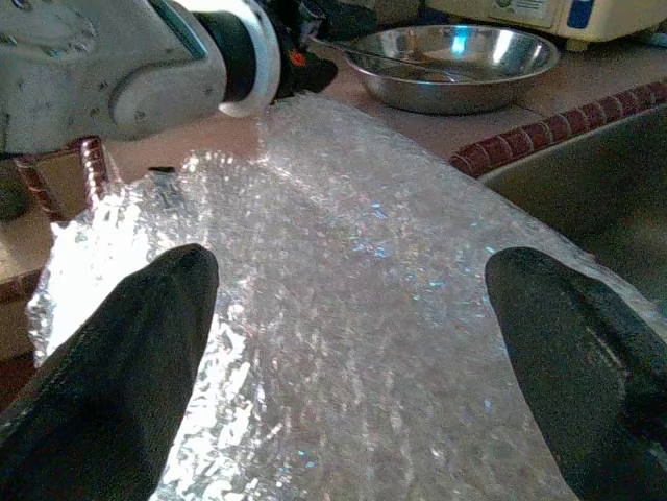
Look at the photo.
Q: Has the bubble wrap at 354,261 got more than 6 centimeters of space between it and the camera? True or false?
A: True
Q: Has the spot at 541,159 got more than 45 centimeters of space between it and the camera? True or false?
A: False
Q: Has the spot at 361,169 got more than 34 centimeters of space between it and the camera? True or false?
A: False
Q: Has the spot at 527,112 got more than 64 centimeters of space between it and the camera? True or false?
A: False
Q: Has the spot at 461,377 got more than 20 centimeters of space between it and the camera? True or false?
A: False
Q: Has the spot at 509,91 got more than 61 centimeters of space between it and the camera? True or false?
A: False
